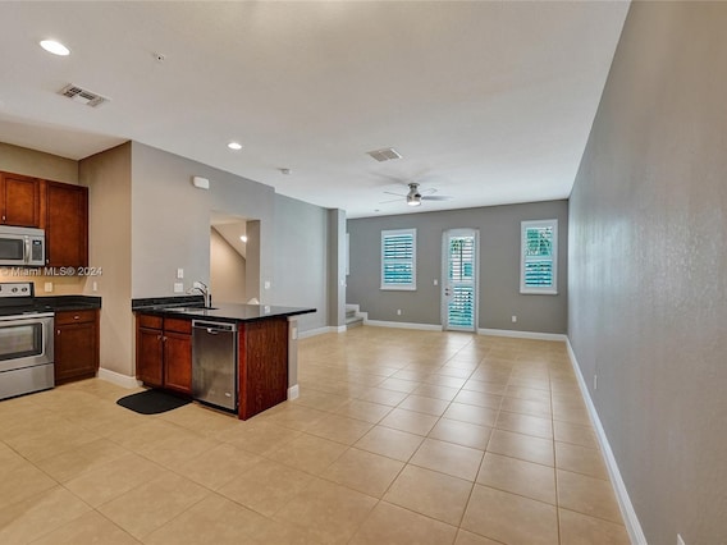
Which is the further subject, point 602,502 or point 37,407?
point 37,407

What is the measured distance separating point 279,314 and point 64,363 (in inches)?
113

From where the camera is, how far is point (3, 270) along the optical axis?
12.5 feet

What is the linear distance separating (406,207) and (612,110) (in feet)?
17.8

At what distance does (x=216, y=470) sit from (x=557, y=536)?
209 cm

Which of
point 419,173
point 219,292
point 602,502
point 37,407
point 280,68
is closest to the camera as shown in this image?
point 602,502

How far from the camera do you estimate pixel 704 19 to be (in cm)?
116

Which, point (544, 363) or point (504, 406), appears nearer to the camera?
point (504, 406)

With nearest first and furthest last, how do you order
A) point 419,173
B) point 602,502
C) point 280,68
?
point 602,502 < point 280,68 < point 419,173

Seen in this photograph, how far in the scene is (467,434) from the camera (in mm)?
2999

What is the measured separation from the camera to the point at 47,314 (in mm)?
3732

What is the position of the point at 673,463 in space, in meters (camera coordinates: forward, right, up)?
(1.36, 1.18, -0.73)

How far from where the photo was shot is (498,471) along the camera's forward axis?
8.03 ft

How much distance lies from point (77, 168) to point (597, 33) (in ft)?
19.0

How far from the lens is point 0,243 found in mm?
3569

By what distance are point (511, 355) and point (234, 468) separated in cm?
493

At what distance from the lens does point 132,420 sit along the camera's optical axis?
121 inches

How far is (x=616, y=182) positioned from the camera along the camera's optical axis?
2397 mm

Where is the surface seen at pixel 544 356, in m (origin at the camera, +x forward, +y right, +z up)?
(5.88, 3.01, -1.40)

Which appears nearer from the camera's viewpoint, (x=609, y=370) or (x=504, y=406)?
(x=609, y=370)

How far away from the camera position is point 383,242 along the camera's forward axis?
9057mm

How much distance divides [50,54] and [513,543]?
4207mm

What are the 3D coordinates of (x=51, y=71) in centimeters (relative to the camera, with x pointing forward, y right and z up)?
(251, -239, 154)
